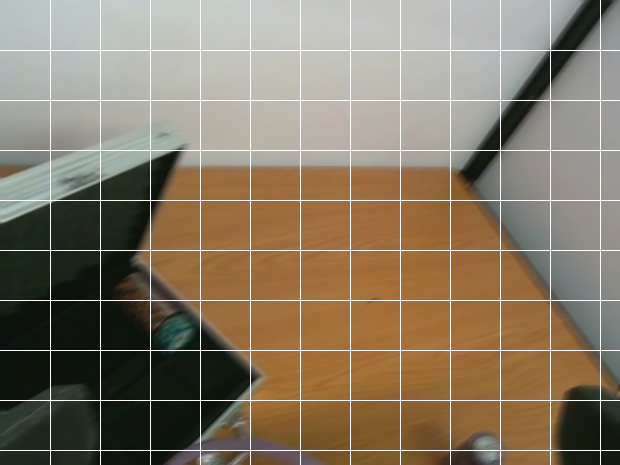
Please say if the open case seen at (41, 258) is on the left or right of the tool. Left
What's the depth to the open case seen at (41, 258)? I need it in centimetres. 45.0 centimetres
